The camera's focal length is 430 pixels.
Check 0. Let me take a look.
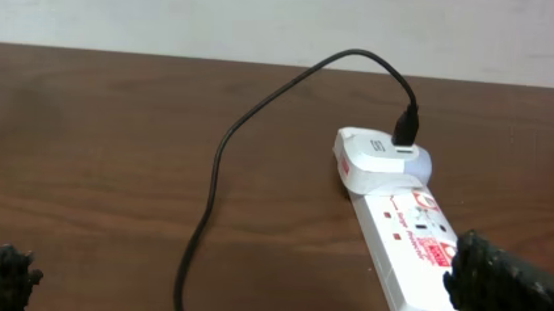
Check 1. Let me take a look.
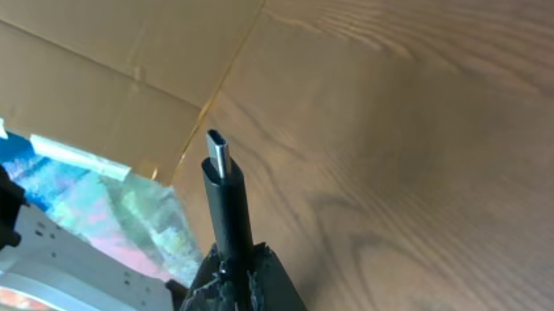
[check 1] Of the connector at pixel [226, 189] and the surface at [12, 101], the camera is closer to the connector at pixel [226, 189].
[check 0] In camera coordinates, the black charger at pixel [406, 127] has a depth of 0.366 metres.
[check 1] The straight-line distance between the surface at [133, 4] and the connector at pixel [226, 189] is 0.878 metres.
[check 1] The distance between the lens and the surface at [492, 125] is 0.414 metres.
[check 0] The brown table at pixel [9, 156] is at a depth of 0.361 metres.
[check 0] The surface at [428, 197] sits 0.345 metres from the camera.
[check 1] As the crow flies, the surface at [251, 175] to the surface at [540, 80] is 0.446 metres.
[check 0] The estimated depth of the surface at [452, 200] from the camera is 0.397 metres.
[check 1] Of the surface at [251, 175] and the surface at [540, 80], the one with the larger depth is the surface at [251, 175].
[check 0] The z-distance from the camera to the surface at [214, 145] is 0.419 metres.
